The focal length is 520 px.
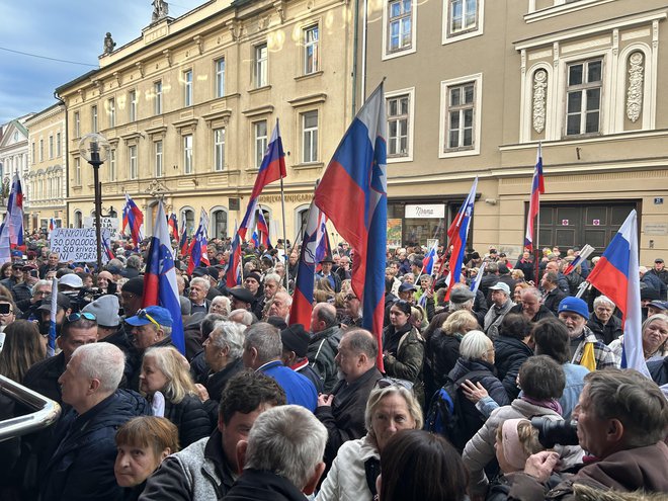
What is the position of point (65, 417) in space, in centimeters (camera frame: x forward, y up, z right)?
(279, -89, -144)

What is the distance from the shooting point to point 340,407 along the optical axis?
3145 mm

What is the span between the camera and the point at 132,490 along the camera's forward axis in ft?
7.53

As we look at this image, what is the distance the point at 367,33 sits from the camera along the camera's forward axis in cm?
1923

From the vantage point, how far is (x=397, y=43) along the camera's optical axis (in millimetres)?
18531

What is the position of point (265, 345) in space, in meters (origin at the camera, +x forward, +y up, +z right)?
(3.19, -0.58, -0.42)

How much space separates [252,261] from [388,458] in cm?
974

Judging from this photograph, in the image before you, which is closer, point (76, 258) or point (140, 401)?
point (140, 401)

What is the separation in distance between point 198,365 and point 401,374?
65.1 inches

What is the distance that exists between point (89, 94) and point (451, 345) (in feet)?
130

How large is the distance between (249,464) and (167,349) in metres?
1.52

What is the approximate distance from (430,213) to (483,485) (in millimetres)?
15187

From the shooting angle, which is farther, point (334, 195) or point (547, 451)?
point (334, 195)

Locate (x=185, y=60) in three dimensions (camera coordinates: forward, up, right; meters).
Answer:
(27.33, 9.98, -7.78)

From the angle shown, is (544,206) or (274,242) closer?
(544,206)

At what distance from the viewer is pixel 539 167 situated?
9.59m

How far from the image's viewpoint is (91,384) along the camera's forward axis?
8.53ft

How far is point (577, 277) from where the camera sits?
28.4 ft

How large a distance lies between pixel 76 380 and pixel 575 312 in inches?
156

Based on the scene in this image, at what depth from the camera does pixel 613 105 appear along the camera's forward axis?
44.4ft

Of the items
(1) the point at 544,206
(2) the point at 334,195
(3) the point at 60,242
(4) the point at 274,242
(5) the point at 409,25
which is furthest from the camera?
(4) the point at 274,242

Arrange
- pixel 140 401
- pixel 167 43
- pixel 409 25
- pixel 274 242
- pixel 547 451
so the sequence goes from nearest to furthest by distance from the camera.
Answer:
pixel 547 451 < pixel 140 401 < pixel 409 25 < pixel 274 242 < pixel 167 43

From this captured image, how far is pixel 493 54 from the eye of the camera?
51.9 feet
